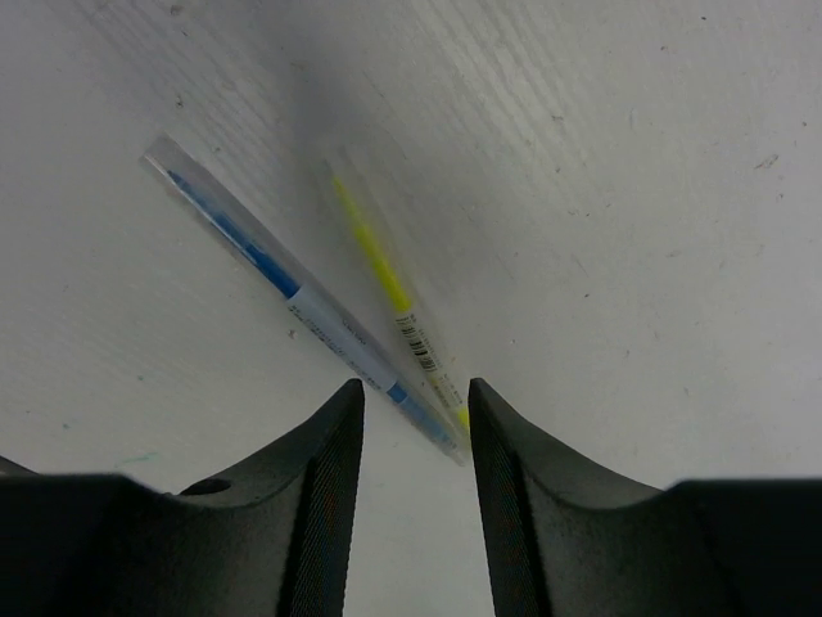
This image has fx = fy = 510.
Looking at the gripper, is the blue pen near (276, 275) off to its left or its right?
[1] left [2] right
1
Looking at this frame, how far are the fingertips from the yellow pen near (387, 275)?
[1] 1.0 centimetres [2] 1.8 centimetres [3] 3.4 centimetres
3
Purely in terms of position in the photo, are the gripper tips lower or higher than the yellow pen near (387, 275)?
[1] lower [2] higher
1
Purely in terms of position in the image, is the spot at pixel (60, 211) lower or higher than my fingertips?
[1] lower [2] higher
2
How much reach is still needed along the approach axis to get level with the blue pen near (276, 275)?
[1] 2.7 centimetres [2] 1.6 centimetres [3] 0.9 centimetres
1
